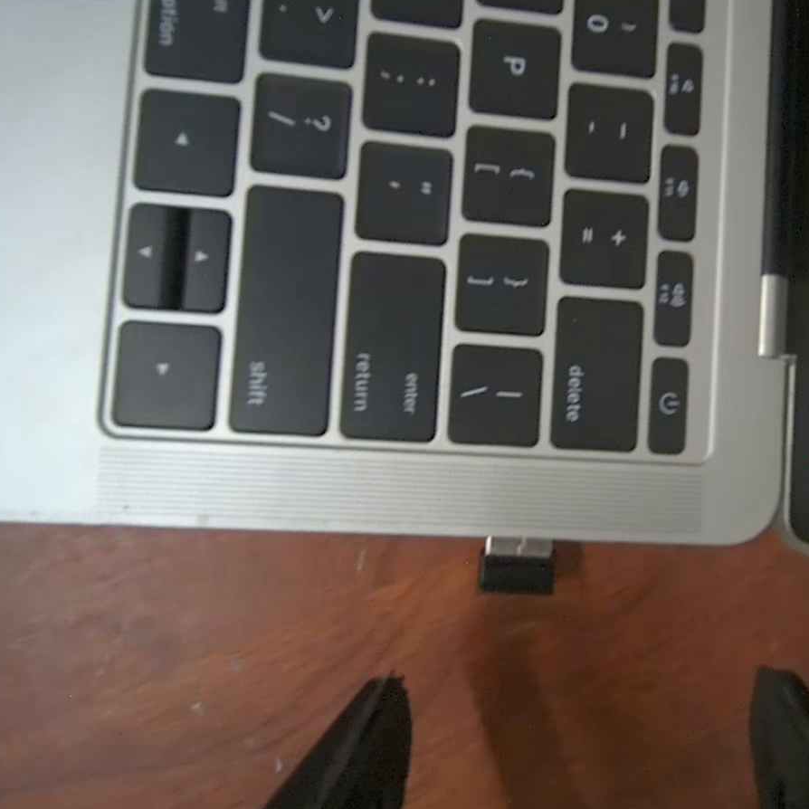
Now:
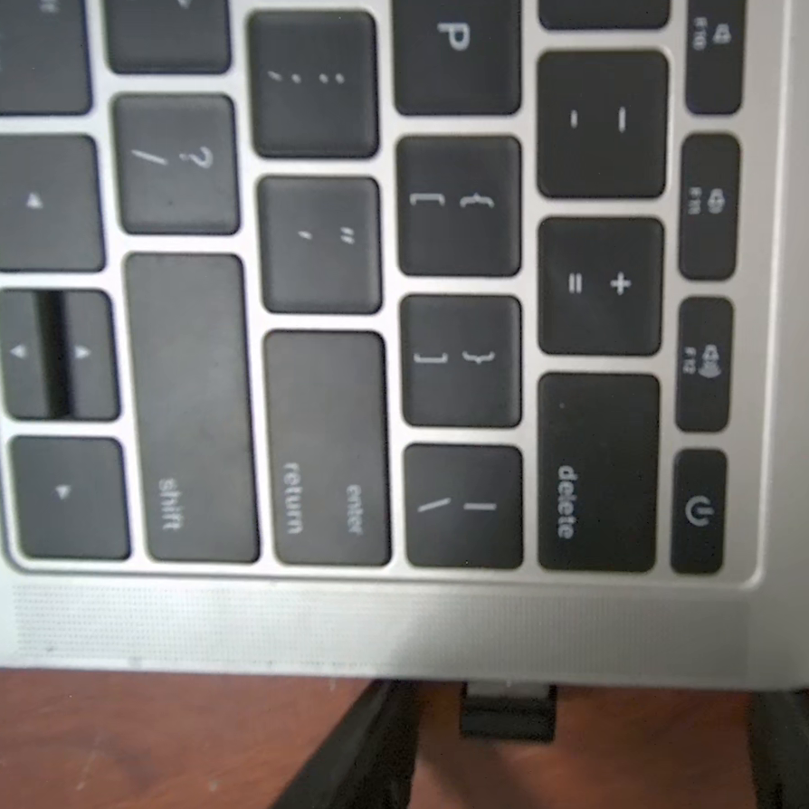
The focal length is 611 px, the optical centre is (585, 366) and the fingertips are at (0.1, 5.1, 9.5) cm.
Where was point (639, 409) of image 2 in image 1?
[628, 327]
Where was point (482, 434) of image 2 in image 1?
[514, 340]
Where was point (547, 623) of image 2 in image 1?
[553, 489]
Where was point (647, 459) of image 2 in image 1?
[633, 363]
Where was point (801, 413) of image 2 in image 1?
[738, 336]
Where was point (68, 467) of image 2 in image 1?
[170, 349]
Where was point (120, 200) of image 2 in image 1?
[253, 146]
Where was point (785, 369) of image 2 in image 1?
[727, 304]
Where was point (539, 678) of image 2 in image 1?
[545, 535]
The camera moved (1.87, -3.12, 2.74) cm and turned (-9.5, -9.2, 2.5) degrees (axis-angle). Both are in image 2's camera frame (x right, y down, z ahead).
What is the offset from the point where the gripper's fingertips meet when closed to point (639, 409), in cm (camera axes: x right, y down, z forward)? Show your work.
In image 1: (628, 327)
Lens distortion: small
With the camera's turn undone = (628, 327) rotated by (9.5, 9.2, -2.5) degrees = (727, 217)
Disparity in y = 217 - 409 = -192 px
Pixels from centre = 217 - 366 = -149 px
Depth = (focal length * move down - pixels from centre * move ahead) / disparity = (611 * (-3.12) - (-149) * 2.74) / (-192) = (-1906.32 - (-408.26)) / (-192) = -1498.06 / (-192) = 7.8 cm
Right of the camera = (x - centre x) * depth / focal length = (639 - 585) * 7.8 / 611 = 0.7 cm
Down from the camera = (y - centre y) * depth / focal length = (409 - 366) * 7.8 / 611 = 0.5 cm
Offset = (right, down, depth) - fingertips = (0.7, 0.5, 7.8) - (0.1, 5.1, 9.5) = (0.6, -4.6, -1.7) cm
Between the fingers? no
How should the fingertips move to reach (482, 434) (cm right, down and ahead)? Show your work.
In image 1: (514, 340)
Lens distortion: small
With the camera's turn undone = (514, 340) rotated by (9.5, 9.2, -2.5) degrees = (609, 238)
Disparity in y = 238 - 434 = -196 px
Pixels from centre = 238 - 366 = -128 px
Depth = (focal length * move down - pixels from centre * move ahead) / disparity = (611 * (-3.12) - (-128) * 2.74) / (-196) = (-1906.32 - (-350.72)) / (-196) = -1555.6 / (-196) = 7.9 cm
Right of the camera = (x - centre x) * depth / focal length = (482 - 585) * 7.9 / 611 = -1.3 cm
Down from the camera = (y - centre y) * depth / focal length = (434 - 366) * 7.9 / 611 = 0.9 cm
Offset = (right, down, depth) - fingertips = (-1.3, 0.9, 7.9) - (0.1, 5.1, 9.5) = (-1.4, -4.2, -1.6) cm
Between the fingers? no
